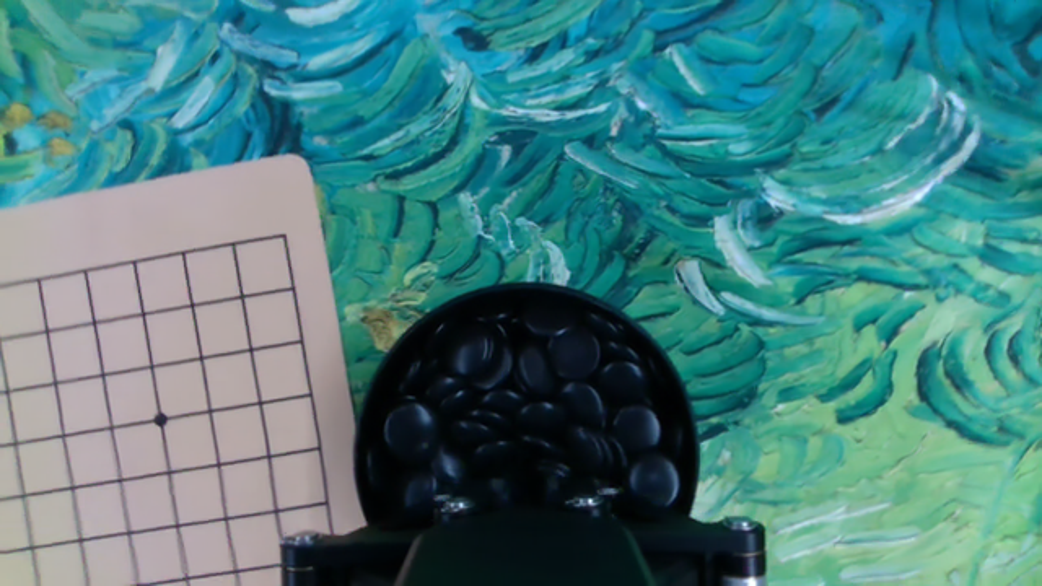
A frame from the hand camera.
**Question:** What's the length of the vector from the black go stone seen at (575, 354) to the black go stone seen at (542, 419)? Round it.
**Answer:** 1 inch

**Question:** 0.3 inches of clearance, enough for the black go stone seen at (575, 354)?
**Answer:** No

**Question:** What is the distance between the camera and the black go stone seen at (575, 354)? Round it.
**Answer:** 11 inches

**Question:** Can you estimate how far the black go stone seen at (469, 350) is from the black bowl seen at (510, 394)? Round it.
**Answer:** 1 inch

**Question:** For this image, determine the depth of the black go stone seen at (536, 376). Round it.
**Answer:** 11 inches

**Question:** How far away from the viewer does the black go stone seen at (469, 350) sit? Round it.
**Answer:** 11 inches

